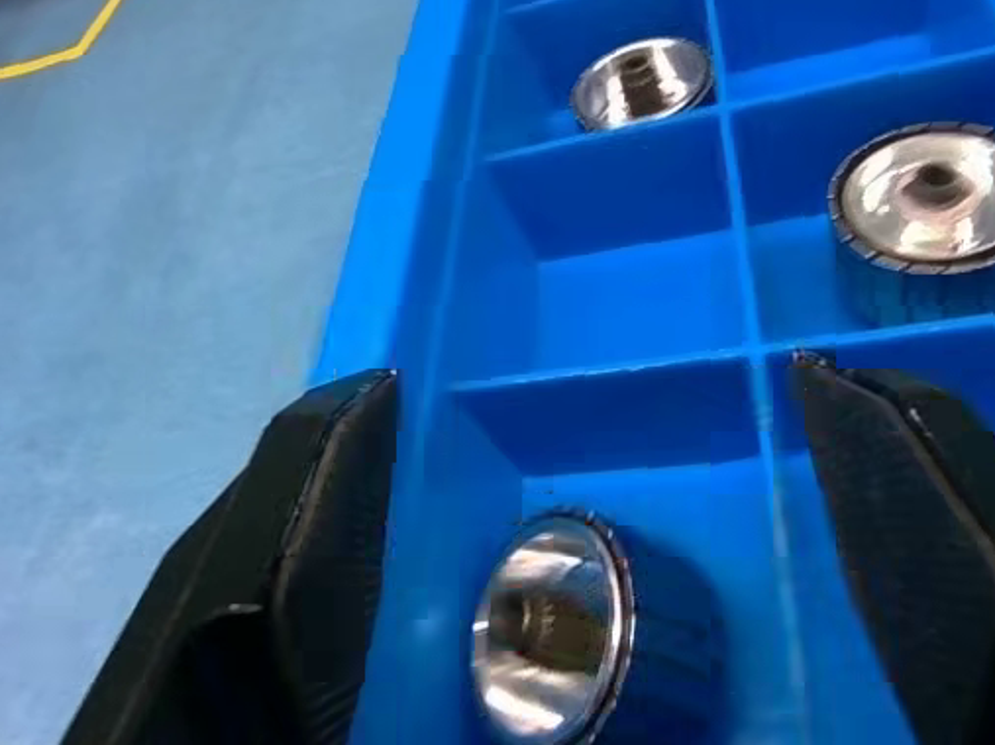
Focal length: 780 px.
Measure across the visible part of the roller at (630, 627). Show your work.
True size: about 4.0 cm
Edge pixels: (471, 627), (719, 627)
Apparent size = 719 - 471 = 248 px
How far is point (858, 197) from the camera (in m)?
0.143
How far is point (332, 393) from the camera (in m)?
0.091
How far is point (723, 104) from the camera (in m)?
0.159
